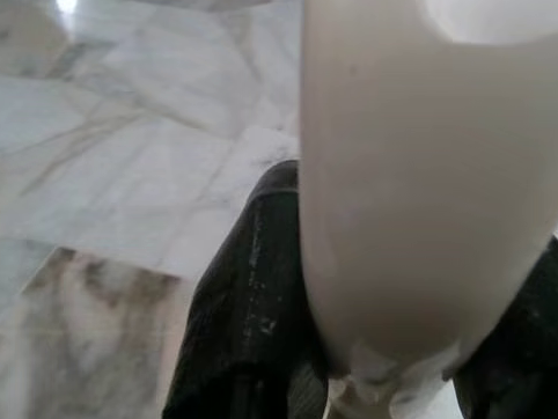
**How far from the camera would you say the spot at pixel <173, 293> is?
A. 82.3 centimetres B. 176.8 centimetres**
A.

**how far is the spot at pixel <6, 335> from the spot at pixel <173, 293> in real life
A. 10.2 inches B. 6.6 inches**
A.

